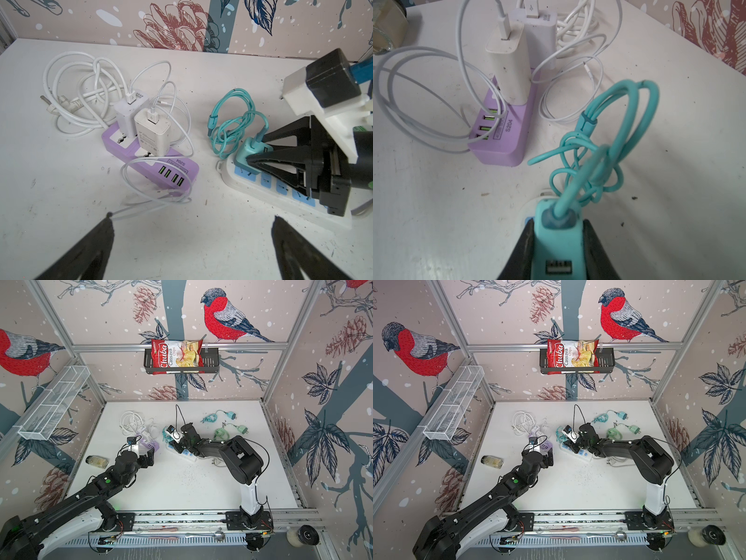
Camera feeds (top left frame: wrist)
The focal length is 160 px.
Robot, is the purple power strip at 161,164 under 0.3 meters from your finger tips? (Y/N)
Y.

